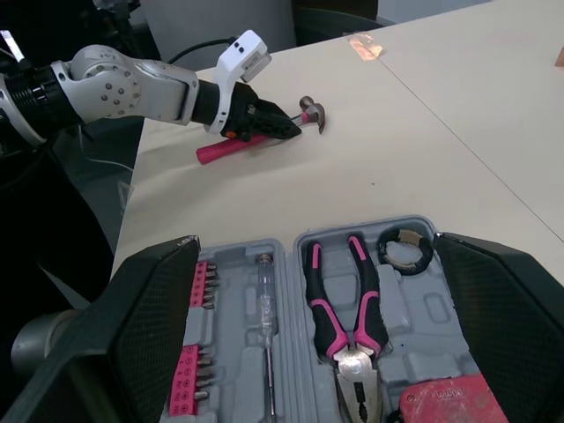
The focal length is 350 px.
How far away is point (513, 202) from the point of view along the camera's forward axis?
331 millimetres

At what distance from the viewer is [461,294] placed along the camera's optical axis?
0.296 feet

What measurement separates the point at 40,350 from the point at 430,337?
1.139ft

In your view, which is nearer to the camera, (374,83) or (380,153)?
(380,153)

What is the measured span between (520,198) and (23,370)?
49.8cm

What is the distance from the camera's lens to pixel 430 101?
0.464 meters

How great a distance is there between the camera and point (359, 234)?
29.7 cm

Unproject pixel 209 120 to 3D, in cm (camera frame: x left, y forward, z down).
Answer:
(8.3, 39.2, -10.6)

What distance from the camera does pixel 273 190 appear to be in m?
0.390

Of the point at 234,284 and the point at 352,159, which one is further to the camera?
the point at 352,159

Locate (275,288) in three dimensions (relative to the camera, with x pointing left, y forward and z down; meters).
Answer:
(0.005, 0.273, 0.058)

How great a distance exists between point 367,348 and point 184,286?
0.175m

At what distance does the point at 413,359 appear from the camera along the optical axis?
0.221 metres

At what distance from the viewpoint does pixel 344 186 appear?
0.377m

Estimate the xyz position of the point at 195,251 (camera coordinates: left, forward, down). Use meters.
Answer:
(0.025, 0.100, 0.011)

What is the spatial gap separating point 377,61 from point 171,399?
0.555 meters

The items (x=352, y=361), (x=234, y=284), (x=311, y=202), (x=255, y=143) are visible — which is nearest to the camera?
(x=352, y=361)

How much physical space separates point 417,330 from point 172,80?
0.315 m

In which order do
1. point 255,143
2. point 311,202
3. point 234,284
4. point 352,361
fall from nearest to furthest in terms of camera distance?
point 352,361
point 234,284
point 311,202
point 255,143

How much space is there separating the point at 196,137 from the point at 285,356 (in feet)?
1.143

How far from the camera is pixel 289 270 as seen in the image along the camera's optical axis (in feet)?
0.919

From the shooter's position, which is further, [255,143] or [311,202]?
[255,143]

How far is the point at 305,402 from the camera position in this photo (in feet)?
0.704
